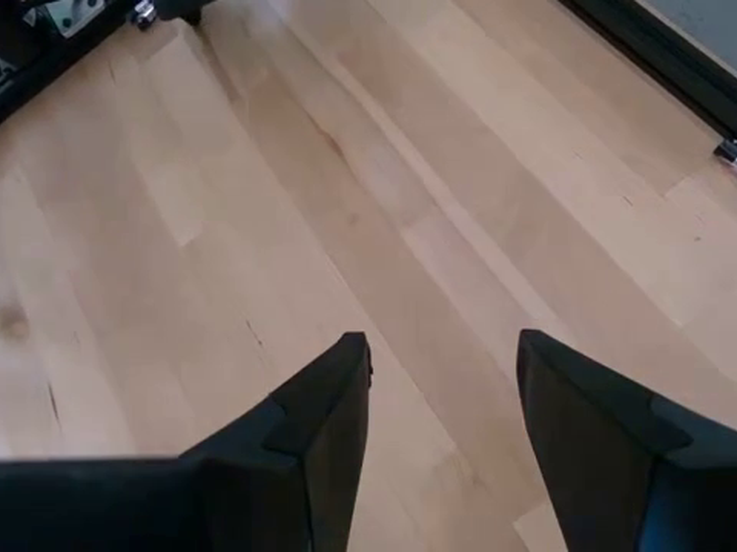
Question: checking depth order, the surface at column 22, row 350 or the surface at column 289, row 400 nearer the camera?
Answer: the surface at column 289, row 400

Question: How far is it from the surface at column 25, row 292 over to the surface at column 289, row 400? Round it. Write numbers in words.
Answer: forty-six centimetres

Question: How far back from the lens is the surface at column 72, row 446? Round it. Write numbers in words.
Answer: thirty-eight centimetres

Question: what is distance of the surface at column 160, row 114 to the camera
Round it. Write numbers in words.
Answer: forty-four centimetres

